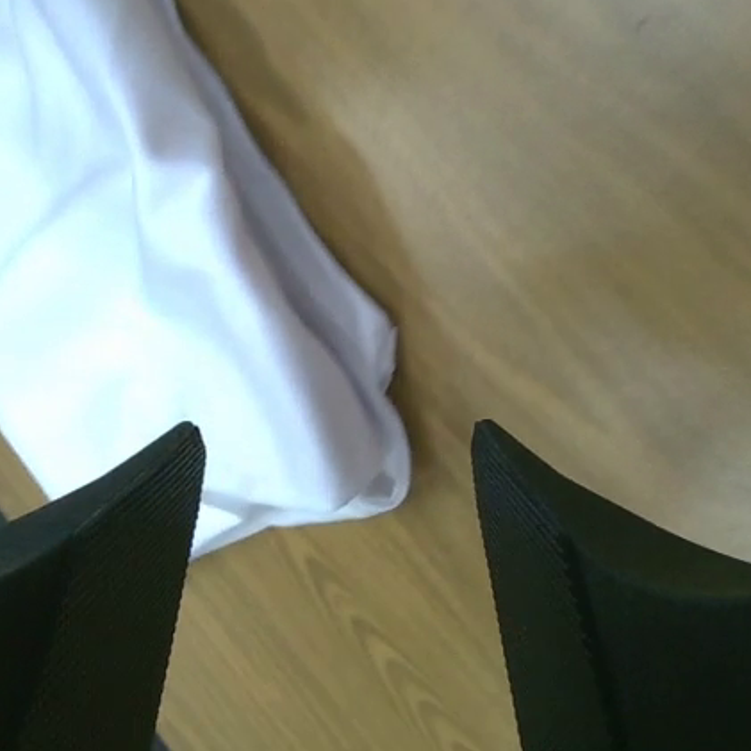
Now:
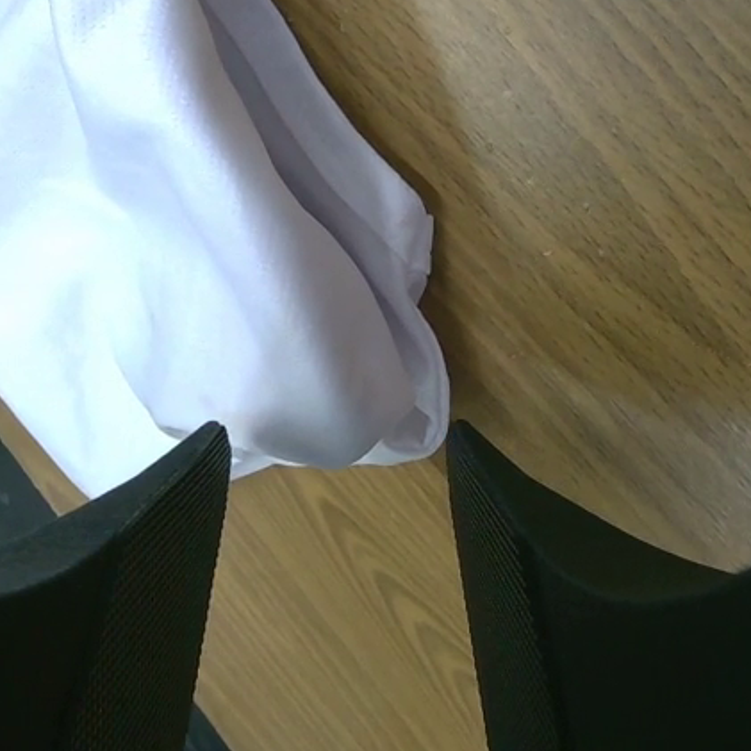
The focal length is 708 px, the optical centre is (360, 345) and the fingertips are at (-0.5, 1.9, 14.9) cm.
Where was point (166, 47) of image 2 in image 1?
[215, 220]
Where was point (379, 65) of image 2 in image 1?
[355, 226]
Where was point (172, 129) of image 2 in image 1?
[215, 274]
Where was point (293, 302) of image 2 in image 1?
[297, 394]
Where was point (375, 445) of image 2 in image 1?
[352, 499]
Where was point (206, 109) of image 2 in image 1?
[239, 262]
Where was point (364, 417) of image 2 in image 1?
[345, 477]
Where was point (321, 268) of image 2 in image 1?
[317, 368]
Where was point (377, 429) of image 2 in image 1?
[355, 486]
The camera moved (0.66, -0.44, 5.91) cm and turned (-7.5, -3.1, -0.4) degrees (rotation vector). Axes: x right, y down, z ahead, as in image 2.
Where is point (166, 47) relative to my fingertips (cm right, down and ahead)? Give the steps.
Same point in image 1: (215, 220)
Lens distortion: small
Without the rotation = (215, 220) rotated by (7.5, 3.1, 0.4) degrees = (252, 122)
Shift in x = 252 - 166 = 86 px
Pixels from centre = 252 - 360 = -108 px
Depth = (focal length * move right - pixels from centre * move ahead) / shift = (708 * 0.66 - (-108) * 5.91) / 86 = (467.28 - (-638.28)) / 86 = 1105.56 / 86 = 12.9 cm
Right of the camera = (x - centre x) * depth / focal length = (166 - 360) * 12.9 / 708 = -3.5 cm
Down from the camera = (y - centre y) * depth / focal length = (47 - 345) * 12.9 / 708 = -5.4 cm
From the fingertips = (right, down, depth) - fingertips = (-3.5, -5.4, 12.9) - (-0.5, 1.9, 14.9) = (-3.0, -7.3, -2.0) cm
Between the fingers? no
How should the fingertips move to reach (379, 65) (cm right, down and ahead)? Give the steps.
Same point in image 1: (355, 226)
Lens distortion: small
Without the rotation = (355, 226) rotated by (7.5, 3.1, 0.4) degrees = (395, 128)
Shift in y = 128 - 65 = 63 px
Pixels from centre = 128 - 345 = -217 px
Depth = (focal length * move down - pixels from centre * move ahead) / shift = (708 * (-0.44) - (-217) * 5.91) / 63 = (-311.52 - (-1282.47)) / 63 = 970.95 / 63 = 15.4 cm
Right of the camera = (x - centre x) * depth / focal length = (379 - 360) * 15.4 / 708 = 0.4 cm
Down from the camera = (y - centre y) * depth / focal length = (65 - 345) * 15.4 / 708 = -6.1 cm
From the fingertips = (right, down, depth) - fingertips = (0.4, -6.1, 15.4) - (-0.5, 1.9, 14.9) = (0.9, -8.0, 0.5) cm
Between the fingers? no
